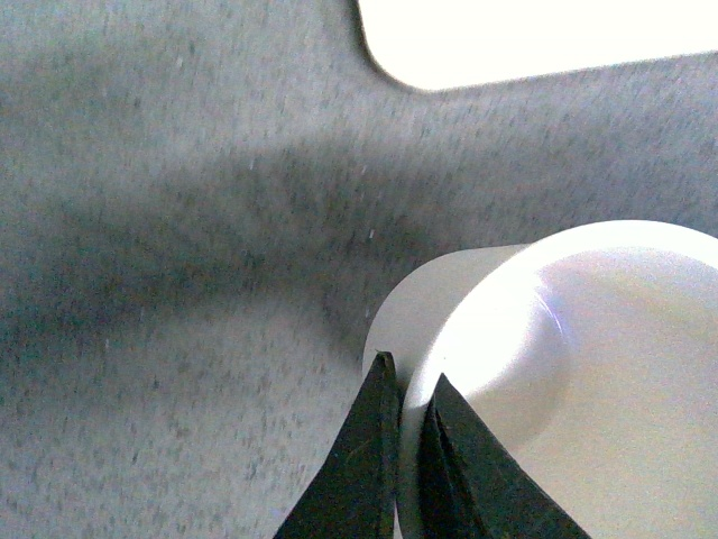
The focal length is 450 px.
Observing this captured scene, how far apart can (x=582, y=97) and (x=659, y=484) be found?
20.4cm

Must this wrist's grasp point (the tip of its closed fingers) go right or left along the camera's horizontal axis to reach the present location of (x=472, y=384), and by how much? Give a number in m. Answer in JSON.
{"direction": "right", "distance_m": 0.035}

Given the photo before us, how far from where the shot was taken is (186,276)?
0.710 ft

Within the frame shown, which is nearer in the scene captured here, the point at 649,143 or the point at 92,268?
the point at 92,268

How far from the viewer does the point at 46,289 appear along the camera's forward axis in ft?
0.694

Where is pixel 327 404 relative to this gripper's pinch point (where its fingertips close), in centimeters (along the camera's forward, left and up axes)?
(10.9, 2.4, -3.9)

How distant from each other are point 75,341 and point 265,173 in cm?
12.0

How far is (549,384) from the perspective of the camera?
0.169m

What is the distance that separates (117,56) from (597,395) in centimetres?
27.7

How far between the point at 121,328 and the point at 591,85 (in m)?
0.278

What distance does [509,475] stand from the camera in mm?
66

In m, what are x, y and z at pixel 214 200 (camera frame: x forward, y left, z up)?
(0.224, 0.072, 0.038)

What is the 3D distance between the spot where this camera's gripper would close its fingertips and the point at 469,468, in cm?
3.7

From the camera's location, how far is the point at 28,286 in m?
0.211

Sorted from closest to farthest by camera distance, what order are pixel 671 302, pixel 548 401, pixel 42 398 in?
pixel 671 302 → pixel 548 401 → pixel 42 398

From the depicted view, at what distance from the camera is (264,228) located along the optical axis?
223 millimetres

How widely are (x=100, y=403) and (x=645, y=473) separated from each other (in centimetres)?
21.5

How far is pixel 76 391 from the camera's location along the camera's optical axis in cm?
20.4

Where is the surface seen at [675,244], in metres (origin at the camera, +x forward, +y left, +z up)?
(0.083, -0.060, 0.006)

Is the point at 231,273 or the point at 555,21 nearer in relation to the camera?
the point at 231,273

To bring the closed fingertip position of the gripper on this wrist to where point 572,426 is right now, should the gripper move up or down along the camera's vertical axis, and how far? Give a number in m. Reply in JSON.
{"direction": "down", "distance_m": 0.031}

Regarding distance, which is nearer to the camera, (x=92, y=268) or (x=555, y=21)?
(x=92, y=268)

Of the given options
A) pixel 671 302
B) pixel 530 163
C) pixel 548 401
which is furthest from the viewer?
pixel 530 163

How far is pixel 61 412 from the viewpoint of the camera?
202mm

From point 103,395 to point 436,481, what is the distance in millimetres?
187

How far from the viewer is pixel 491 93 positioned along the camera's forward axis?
244 mm

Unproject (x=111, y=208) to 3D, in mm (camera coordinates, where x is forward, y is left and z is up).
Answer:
(221, 122, 34)
